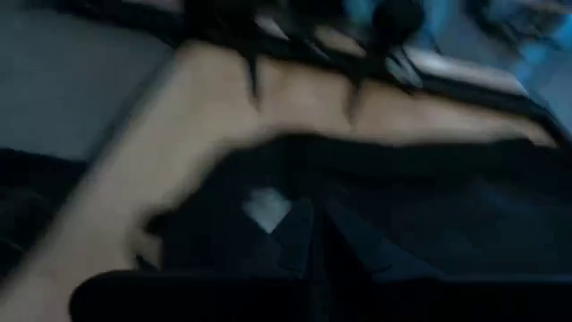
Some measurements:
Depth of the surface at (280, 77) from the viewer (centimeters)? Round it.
Estimated at 53 centimeters.
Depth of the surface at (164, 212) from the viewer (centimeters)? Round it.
Estimated at 32 centimeters.
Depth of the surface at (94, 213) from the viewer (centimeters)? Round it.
Estimated at 30 centimeters.
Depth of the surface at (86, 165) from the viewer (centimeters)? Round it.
Estimated at 34 centimeters.
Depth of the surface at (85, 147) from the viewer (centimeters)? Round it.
Estimated at 35 centimeters.
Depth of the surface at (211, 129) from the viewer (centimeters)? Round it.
Estimated at 41 centimeters.
